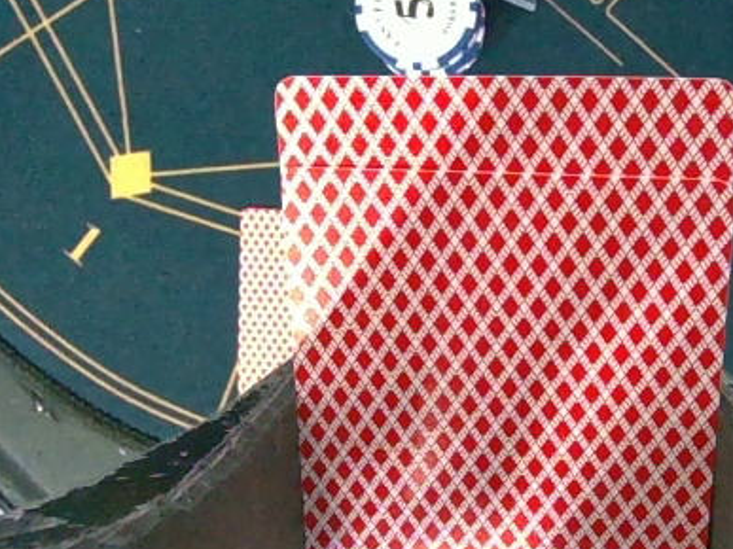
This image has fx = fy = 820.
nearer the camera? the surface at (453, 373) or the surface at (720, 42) Closer: the surface at (453, 373)
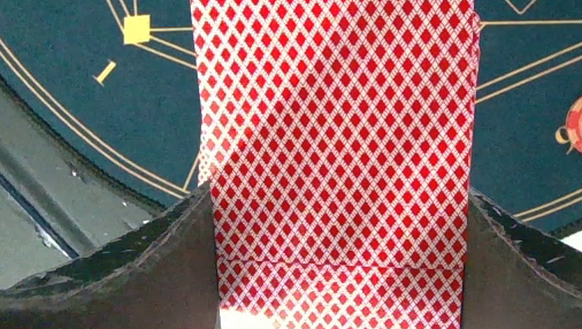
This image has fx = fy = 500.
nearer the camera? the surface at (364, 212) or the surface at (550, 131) Closer: the surface at (364, 212)
